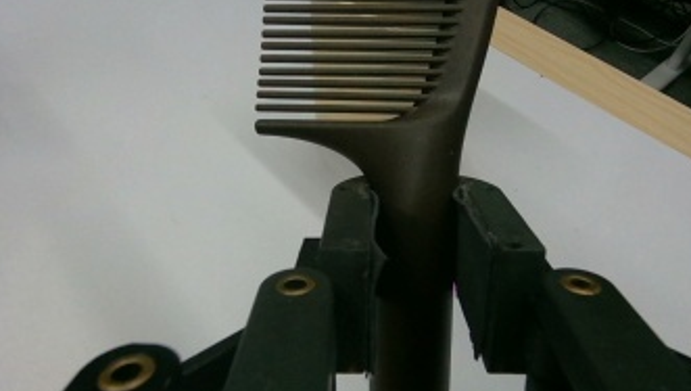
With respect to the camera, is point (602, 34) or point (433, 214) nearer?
point (433, 214)

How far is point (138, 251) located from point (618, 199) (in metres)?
0.299

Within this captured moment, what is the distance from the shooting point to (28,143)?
31.1 centimetres

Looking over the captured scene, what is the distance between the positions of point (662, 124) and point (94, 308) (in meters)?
0.433

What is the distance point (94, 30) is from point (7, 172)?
0.156 m

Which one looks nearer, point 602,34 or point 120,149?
point 120,149

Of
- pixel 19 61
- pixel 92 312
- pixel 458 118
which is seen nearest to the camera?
pixel 458 118

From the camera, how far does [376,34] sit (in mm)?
81

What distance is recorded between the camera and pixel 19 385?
21.8 centimetres

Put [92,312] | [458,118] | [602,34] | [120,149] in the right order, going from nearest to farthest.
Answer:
1. [458,118]
2. [92,312]
3. [120,149]
4. [602,34]

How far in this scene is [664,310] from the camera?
0.242 m

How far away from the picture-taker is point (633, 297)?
24.6 cm

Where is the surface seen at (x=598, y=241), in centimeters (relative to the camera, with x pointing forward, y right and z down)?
(26.8, 15.5, 2.8)

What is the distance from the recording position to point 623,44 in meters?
1.481

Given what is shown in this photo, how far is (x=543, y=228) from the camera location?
0.896 feet

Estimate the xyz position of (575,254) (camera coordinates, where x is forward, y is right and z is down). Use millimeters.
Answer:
(263, 138, 35)

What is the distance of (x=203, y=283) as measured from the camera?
0.250m

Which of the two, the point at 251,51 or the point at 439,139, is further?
the point at 251,51

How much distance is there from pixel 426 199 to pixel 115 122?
304mm

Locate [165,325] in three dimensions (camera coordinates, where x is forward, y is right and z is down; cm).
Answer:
(23.6, -9.0, 6.5)

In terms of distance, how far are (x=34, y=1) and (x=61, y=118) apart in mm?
164

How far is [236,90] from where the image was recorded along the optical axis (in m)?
0.347

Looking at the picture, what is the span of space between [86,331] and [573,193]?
293mm
